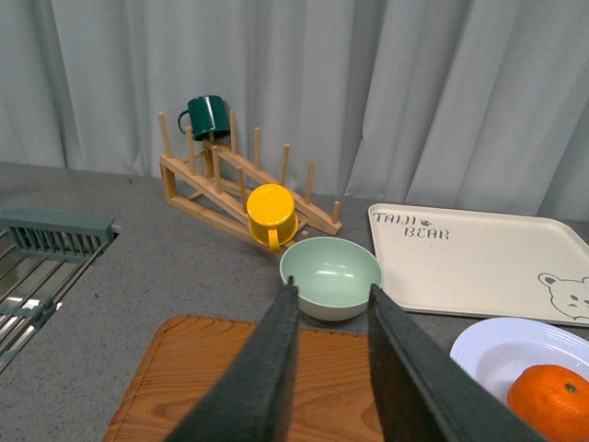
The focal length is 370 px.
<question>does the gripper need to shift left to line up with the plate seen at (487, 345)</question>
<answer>Nope.</answer>
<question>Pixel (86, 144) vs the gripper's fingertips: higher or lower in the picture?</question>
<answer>Higher.</answer>
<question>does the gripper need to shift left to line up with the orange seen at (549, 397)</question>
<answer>Nope.</answer>
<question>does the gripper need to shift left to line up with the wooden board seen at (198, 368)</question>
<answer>Yep.</answer>
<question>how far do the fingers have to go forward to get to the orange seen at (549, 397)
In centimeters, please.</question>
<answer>13.5</answer>
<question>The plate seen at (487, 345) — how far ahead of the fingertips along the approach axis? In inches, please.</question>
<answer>9.0</answer>
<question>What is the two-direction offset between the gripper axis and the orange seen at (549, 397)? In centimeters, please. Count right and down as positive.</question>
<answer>[22.8, 24.1]</answer>
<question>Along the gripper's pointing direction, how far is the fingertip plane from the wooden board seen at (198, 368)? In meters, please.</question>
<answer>0.194</answer>
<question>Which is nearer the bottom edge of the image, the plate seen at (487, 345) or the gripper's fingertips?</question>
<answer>The plate seen at (487, 345).</answer>
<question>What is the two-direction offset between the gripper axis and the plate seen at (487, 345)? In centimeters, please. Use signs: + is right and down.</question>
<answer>[22.2, 27.5]</answer>
